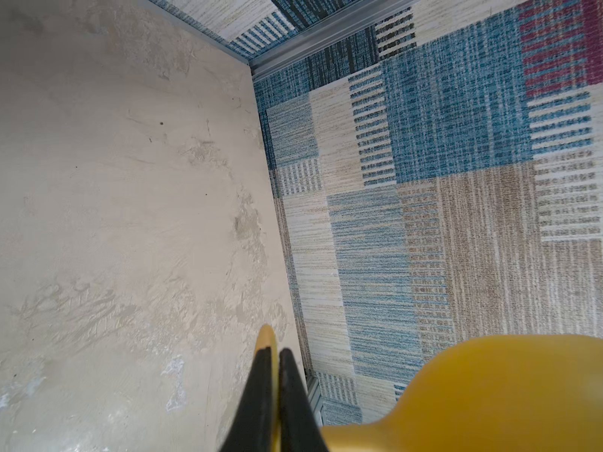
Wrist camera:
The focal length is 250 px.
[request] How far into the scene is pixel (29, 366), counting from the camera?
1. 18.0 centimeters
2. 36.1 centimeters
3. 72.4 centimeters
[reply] 1
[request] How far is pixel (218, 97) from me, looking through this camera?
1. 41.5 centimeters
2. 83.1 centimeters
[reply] 1
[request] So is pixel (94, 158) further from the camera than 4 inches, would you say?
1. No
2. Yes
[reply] 2
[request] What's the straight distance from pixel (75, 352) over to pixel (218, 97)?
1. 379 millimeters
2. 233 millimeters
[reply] 1
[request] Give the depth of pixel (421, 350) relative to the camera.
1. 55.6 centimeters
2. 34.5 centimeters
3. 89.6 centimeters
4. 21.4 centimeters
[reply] 1
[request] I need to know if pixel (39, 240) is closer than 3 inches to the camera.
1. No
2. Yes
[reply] 1
